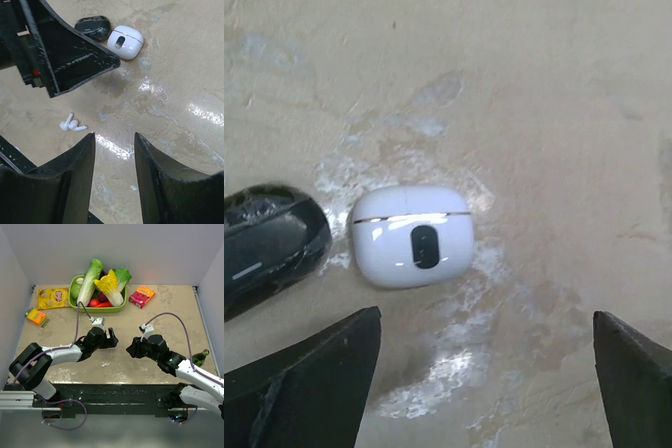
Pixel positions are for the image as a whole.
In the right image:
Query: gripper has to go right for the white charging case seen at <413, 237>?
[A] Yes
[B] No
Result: B
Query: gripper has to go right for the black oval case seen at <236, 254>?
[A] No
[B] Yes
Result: A
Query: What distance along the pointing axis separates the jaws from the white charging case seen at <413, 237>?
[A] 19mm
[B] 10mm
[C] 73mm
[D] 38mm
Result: D
